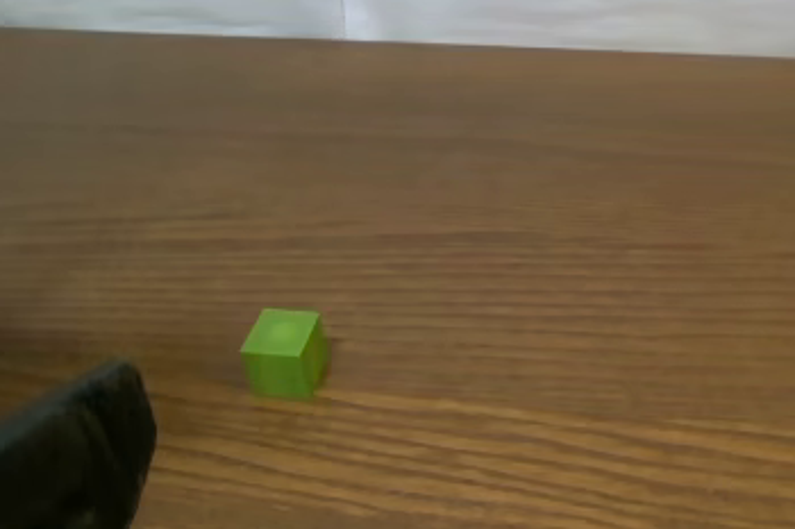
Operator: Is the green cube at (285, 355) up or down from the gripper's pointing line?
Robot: down
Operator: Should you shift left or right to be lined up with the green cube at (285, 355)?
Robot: left
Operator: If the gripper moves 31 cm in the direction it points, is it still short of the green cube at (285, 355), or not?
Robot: no
